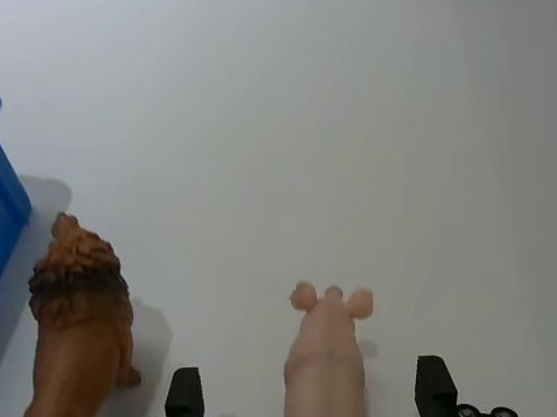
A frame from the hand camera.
Is the separation between pixel column 491, row 287 and the camera under 100 mm? No
Pixel column 90, row 284 — depth (millimetres)? Digits only. 172
What's the range from the camera to pixel column 20, row 1 (millimetres)? Digits only. 404
How much distance separates the camera from pixel column 442, row 348 (millimetres)? Digits only. 220
how far is pixel column 316, row 108 from pixel column 491, row 287 in real life
Answer in millimetres. Digits only. 153
